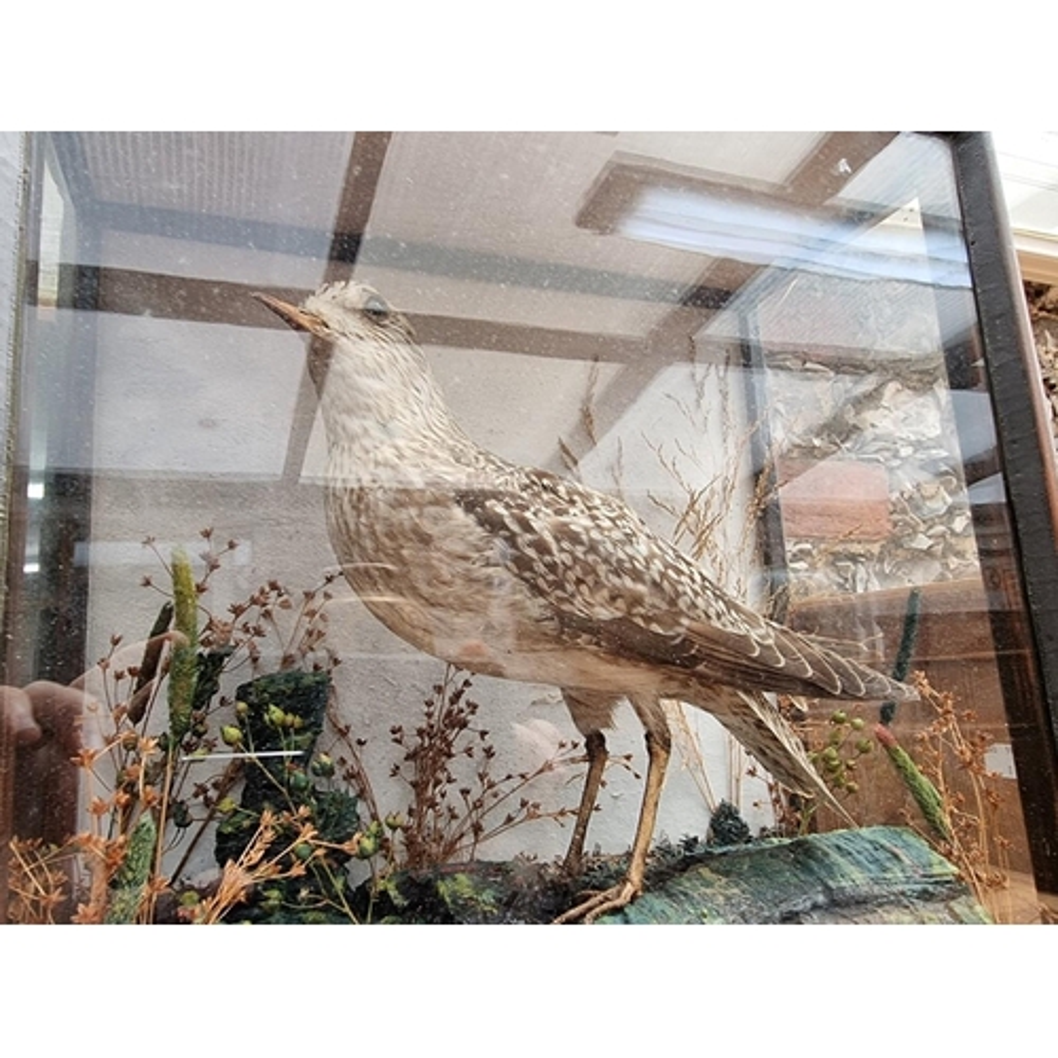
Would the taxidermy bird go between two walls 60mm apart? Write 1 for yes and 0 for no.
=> 0
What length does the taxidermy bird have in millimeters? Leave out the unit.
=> 370
